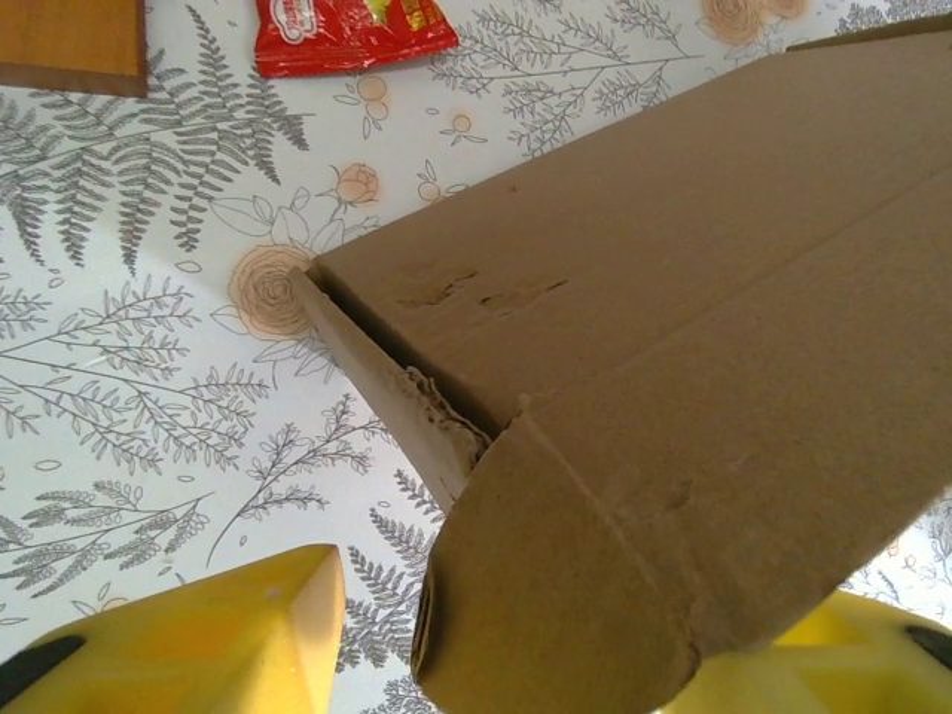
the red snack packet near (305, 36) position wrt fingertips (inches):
2.9 to the left; 3.5 up; 7.9 forward
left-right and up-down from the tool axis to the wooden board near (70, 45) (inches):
5.9 to the left; 3.3 up
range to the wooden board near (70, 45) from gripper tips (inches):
9.3
